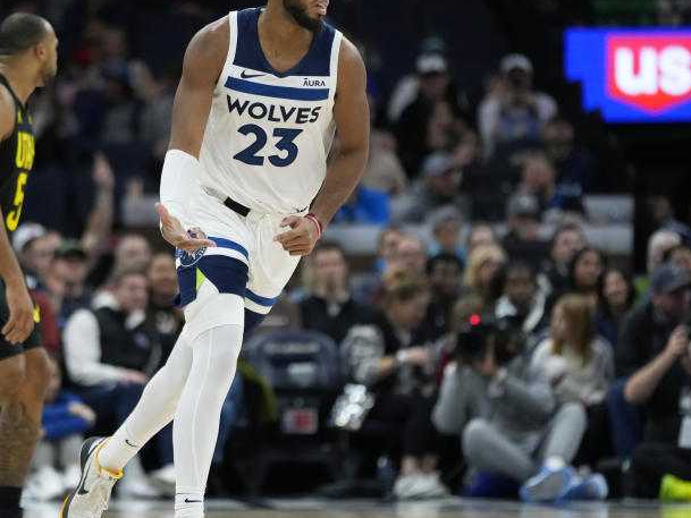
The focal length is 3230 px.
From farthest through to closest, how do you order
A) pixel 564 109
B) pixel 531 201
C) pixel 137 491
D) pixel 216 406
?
pixel 564 109, pixel 531 201, pixel 137 491, pixel 216 406

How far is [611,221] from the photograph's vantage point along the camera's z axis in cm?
2485

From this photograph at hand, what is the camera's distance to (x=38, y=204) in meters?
24.1

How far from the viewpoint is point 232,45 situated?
10.4 m

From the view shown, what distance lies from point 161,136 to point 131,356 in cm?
616

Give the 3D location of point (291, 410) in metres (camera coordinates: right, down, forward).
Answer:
(-0.32, 0.90, 19.14)

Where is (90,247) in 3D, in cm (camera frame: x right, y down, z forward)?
(-174, -8, 2196)

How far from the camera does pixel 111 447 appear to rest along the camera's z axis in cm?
1058

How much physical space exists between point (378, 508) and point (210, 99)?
21.2 feet

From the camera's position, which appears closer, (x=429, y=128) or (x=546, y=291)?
(x=546, y=291)

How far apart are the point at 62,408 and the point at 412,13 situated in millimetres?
11581

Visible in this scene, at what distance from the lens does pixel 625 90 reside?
2654cm

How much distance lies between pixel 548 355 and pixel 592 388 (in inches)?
13.6

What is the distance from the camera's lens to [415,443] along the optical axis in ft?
60.8

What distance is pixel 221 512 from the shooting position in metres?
15.7

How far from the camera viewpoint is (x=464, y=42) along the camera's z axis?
29689 millimetres

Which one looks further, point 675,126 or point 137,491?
point 675,126

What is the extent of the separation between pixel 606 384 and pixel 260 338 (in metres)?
2.17

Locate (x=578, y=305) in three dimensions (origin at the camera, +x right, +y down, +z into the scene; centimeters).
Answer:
(134, 27, 1856)

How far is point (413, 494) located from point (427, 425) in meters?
0.80

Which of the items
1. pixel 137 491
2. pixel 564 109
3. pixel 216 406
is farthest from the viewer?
pixel 564 109

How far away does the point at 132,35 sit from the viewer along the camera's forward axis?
27.7m

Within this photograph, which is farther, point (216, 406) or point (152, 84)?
point (152, 84)
